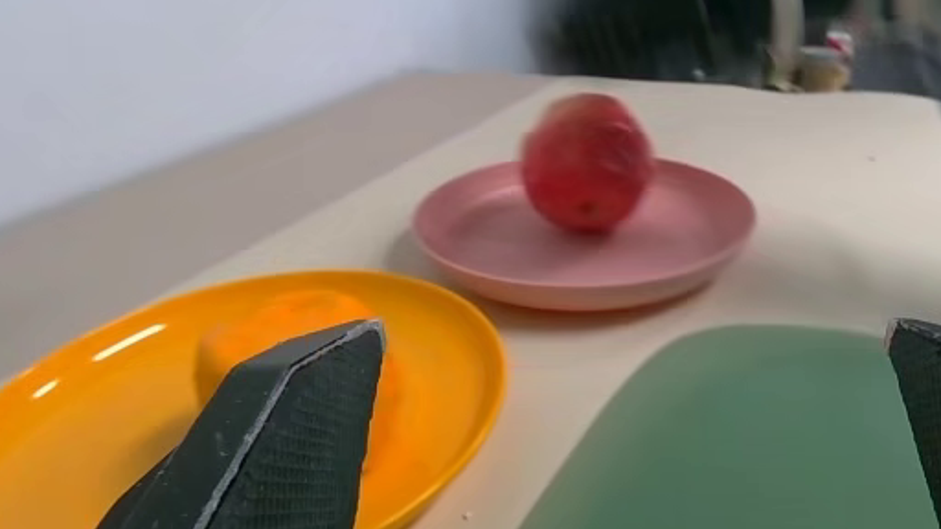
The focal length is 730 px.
Does the width of the red apple at column 589, row 162 exceed 14 cm? Answer yes or no.

No.

Estimate how far from the lens the red apple at column 589, row 162 is. [centimetres]

Approximately 38 cm.

